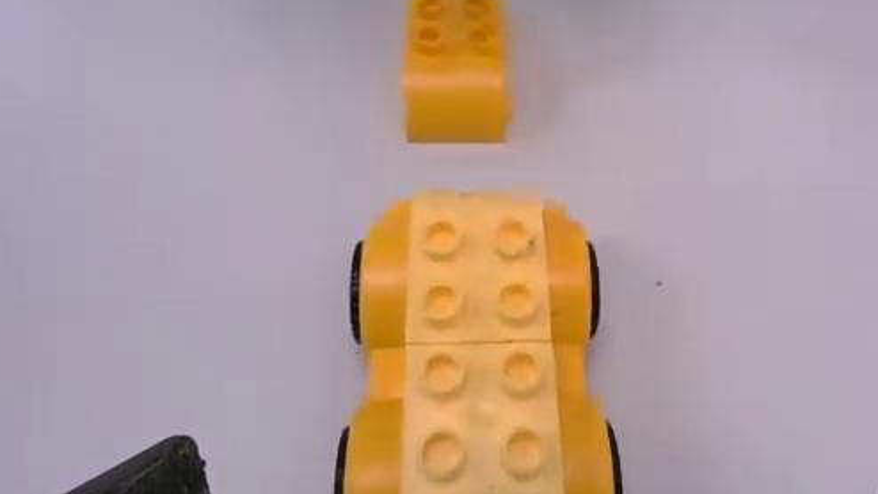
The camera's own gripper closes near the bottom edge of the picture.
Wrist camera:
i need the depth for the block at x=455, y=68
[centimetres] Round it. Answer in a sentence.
That's 21 cm.
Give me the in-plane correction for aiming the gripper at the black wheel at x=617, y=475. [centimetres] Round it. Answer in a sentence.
Correction is 1 cm right and 4 cm down.
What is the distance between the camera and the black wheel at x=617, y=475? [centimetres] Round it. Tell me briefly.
Looks like 15 cm.
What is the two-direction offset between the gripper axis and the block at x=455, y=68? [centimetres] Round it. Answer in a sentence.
The gripper should go 3 cm left and 2 cm up.
